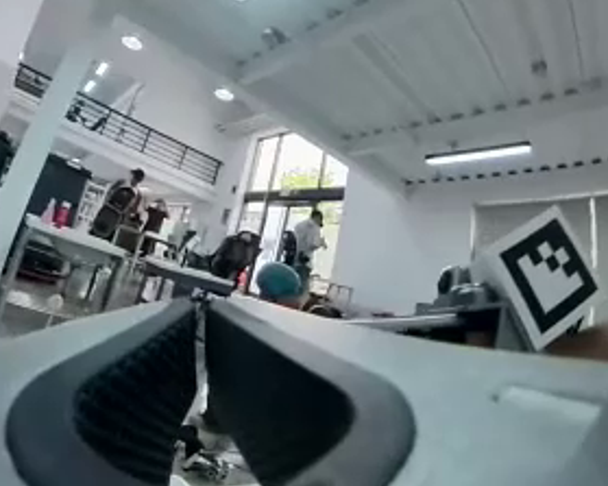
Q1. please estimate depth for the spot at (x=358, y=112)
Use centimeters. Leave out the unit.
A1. 372.8

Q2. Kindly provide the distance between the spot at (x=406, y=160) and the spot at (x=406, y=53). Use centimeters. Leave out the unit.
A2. 230.1

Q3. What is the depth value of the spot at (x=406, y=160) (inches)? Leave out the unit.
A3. 189.4

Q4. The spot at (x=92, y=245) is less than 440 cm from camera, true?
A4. yes

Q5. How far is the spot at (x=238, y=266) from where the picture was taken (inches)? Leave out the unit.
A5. 149.1

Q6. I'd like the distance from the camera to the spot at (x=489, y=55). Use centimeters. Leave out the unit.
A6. 247.3

